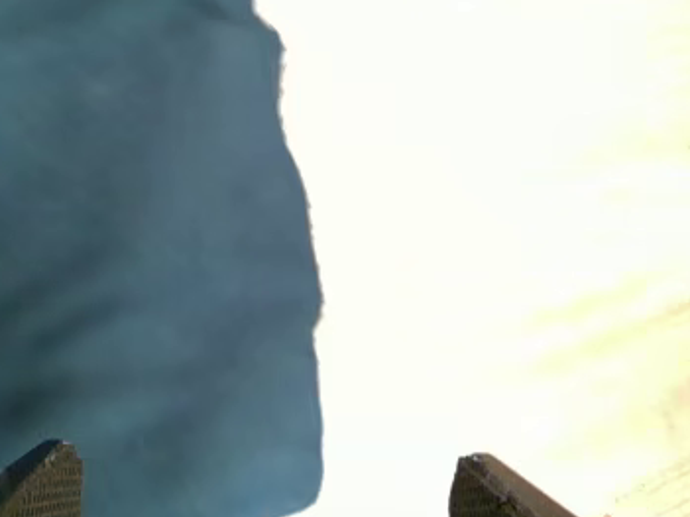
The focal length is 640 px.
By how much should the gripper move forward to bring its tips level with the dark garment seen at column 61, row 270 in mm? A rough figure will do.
The axial distance from the jaws to the dark garment seen at column 61, row 270 is 112 millimeters.
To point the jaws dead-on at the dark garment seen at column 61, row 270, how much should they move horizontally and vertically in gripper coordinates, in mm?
The sideways and vertical offset from the gripper's axis to the dark garment seen at column 61, row 270 is 68 millimeters left and 25 millimeters down.
